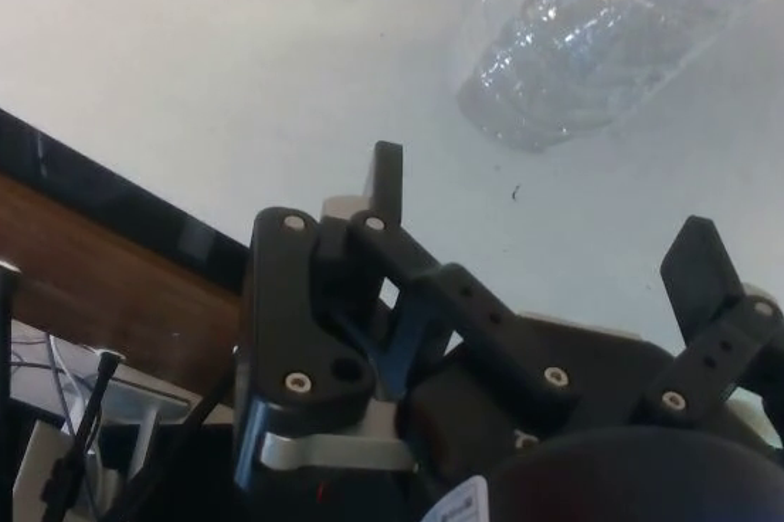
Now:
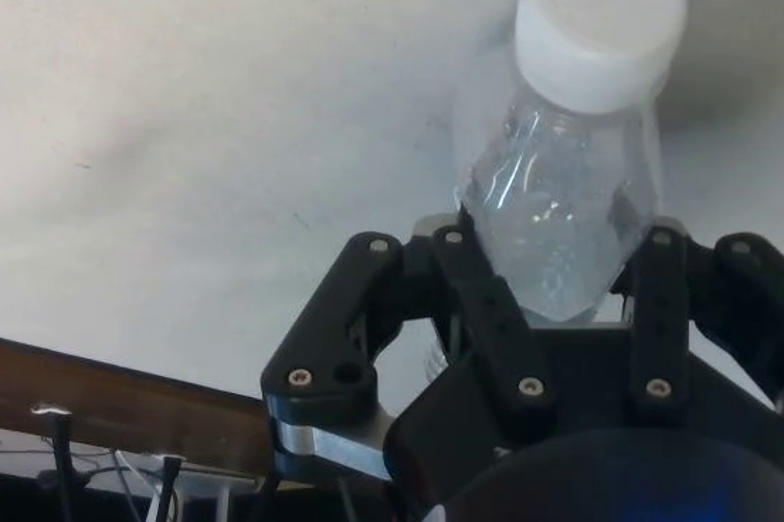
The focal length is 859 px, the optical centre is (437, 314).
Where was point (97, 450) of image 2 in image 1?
[33, 335]
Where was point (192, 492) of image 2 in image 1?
[113, 415]
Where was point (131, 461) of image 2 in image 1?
[63, 358]
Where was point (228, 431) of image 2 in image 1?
[185, 321]
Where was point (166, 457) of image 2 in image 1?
[105, 353]
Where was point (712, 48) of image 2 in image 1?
out of view
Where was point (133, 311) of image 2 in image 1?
[158, 77]
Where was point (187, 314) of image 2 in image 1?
[219, 90]
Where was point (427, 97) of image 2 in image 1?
out of view
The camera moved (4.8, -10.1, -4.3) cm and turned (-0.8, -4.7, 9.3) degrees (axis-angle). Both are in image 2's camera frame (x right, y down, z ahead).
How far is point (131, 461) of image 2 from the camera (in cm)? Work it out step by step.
Match in image 1: (63, 358)
Lens distortion: small
Without the rotation = (63, 358) rotated by (0.8, 4.7, -9.3) degrees = (155, 397)
Parallax in y = 397 - 461 = -64 px
Pixels from centre = 397 - 314 = 83 px
Depth = (focal length * move down - pixels from centre * move ahead) / parallax = (859 * (-10.1) - 83 * (-4.3)) / (-64) = (-8675.9 - (-356.9)) / (-64) = -8319 / (-64) = 130.0 cm
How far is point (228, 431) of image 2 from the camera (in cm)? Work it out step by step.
Match in image 1: (185, 321)
Lens distortion: small
Without the rotation = (185, 321) rotated by (0.8, 4.7, -9.3) degrees = (263, 343)
Parallax in y = 343 - 431 = -88 px
Pixels from centre = 343 - 314 = 29 px
Depth = (focal length * move down - pixels from centre * move ahead) / parallax = (859 * (-10.1) - 29 * (-4.3)) / (-88) = (-8675.9 - (-124.7)) / (-88) = -8551.2 / (-88) = 97.2 cm
